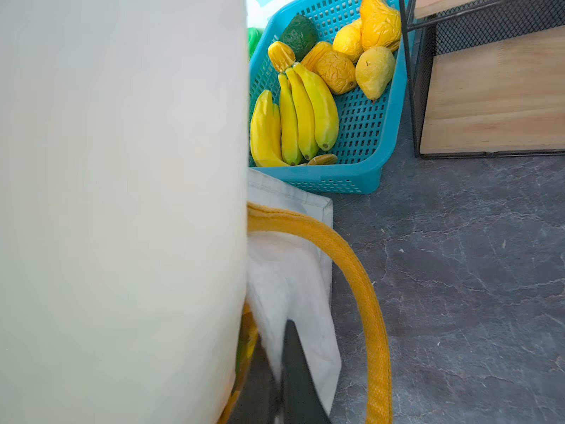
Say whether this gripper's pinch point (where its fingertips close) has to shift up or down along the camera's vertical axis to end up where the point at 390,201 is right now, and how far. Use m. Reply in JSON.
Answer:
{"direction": "up", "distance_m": 0.060}

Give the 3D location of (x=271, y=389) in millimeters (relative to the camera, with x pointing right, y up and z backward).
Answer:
(-3, -44, -64)

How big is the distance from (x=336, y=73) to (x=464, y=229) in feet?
0.907

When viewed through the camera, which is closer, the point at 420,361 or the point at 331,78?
the point at 420,361

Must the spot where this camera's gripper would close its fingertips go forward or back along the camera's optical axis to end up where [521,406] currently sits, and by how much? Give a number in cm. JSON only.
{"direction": "forward", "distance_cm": 8.9}

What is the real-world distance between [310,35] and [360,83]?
13.6 centimetres

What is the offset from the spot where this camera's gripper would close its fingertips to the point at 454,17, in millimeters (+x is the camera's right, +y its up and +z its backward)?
(121, 172, -64)

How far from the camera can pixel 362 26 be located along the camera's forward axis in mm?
363

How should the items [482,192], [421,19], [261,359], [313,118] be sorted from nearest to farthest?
1. [261,359]
2. [421,19]
3. [482,192]
4. [313,118]

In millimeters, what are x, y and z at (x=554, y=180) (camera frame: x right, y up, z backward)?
(256, 28, -225)

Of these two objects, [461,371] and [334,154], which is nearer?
[461,371]

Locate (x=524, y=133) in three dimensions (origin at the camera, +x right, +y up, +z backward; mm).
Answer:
(248, 76, -243)

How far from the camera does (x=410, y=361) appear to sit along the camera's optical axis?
0.227 m

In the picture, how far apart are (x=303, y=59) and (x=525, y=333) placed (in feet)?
1.450

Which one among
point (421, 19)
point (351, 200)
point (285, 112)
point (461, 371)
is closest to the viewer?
point (421, 19)

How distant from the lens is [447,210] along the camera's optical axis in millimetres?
260

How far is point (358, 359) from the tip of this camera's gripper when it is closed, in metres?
0.196

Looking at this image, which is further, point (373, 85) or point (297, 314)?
point (373, 85)

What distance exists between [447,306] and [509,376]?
0.057 metres

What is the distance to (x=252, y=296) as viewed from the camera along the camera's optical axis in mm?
83

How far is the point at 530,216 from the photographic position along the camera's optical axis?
0.736ft

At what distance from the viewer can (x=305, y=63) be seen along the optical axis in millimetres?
415

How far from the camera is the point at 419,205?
0.909 ft

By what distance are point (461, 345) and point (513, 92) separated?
0.847 ft

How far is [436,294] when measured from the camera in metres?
0.237

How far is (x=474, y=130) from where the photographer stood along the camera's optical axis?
26.7 centimetres

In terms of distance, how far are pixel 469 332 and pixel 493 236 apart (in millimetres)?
88
